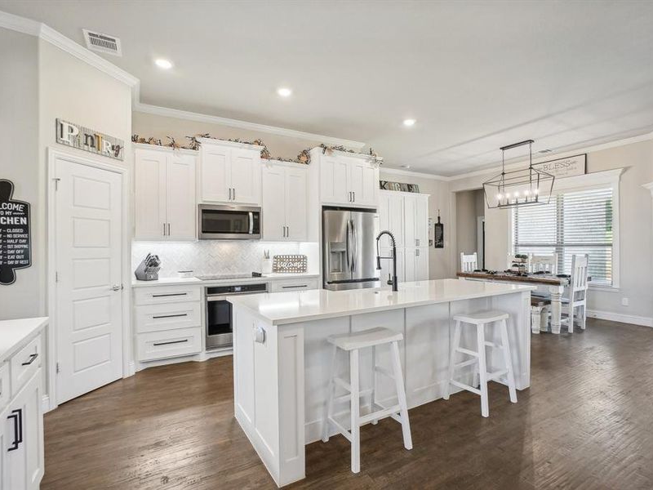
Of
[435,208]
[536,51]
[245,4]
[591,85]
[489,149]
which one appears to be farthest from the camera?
[435,208]

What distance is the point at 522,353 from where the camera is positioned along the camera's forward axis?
301 cm

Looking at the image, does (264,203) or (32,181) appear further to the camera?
(264,203)

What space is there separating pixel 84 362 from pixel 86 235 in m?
1.11

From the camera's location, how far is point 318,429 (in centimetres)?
227

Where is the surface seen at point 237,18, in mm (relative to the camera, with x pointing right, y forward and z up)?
(-660, 2588, 1682)

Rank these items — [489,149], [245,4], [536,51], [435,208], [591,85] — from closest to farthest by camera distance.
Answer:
1. [245,4]
2. [536,51]
3. [591,85]
4. [489,149]
5. [435,208]

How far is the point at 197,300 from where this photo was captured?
3.92m

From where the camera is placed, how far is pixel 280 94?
382 centimetres

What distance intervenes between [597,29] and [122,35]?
12.3 feet

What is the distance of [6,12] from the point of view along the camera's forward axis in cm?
259

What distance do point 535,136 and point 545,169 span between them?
4.71 feet

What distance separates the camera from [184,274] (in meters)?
4.28

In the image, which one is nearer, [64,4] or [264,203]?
[64,4]

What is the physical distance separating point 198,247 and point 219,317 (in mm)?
995

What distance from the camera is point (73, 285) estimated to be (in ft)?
9.91

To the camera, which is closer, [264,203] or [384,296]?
[384,296]

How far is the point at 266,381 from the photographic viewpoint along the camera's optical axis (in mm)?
2004

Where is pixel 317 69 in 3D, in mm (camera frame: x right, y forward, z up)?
(-85, 3310, 1677)

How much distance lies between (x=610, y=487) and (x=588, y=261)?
5147mm

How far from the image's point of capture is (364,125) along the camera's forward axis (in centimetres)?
482

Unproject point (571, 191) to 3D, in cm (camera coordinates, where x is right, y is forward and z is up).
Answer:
(436, 598, 95)

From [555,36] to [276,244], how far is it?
12.5 ft
